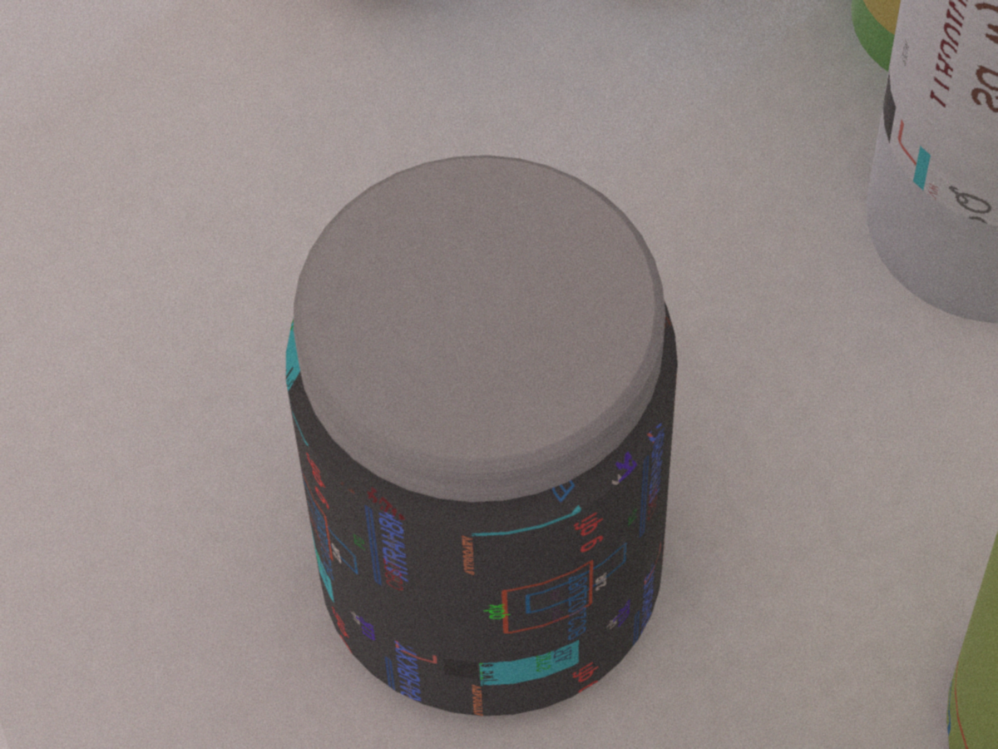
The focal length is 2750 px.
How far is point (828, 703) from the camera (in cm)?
59.0
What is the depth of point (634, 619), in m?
0.579
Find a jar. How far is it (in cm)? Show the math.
Position in the image: (484, 431)
Opposite edges: (293, 421), (670, 449)
Apparent size = √((670 − 293)² + (449 − 421)²) = 378 px
Actual size ≈ 7.3 cm
Distance from the camera = focal length × actual size / apparent size = 2750 × 7.3 / 378 = 53.1 cm
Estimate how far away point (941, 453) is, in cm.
62.0
